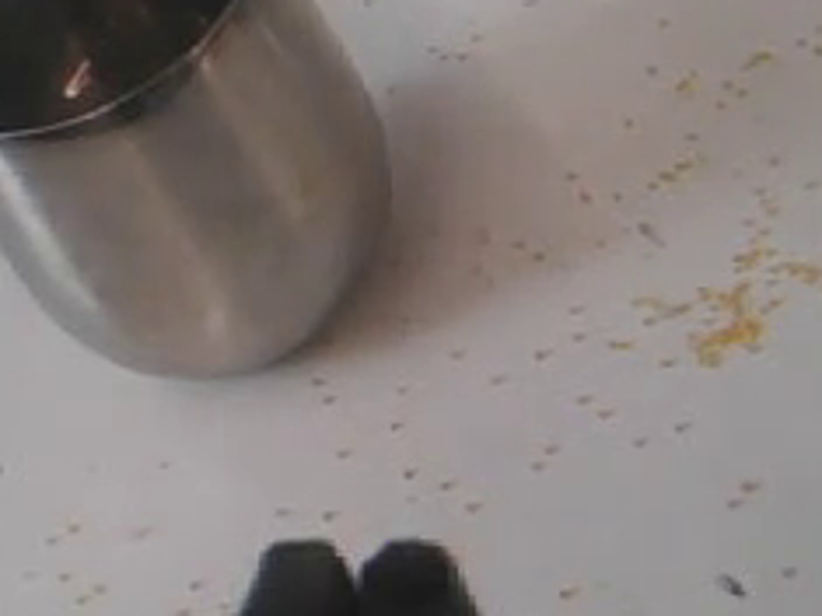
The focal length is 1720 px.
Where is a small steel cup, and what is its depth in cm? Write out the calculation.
Position in the image: (145, 103)
Endpoints: (0, 240), (327, 30)
Size in pixels = √((327 − 0)² + (240 − 30)²) = 389 px
Actual size ≈ 6.8 cm
Depth = focal length × actual size / size in pixels = 1720 × 6.8 / 389 = 30.1 cm
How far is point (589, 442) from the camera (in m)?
0.289
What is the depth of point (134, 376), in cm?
34.1
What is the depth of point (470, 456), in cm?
29.6
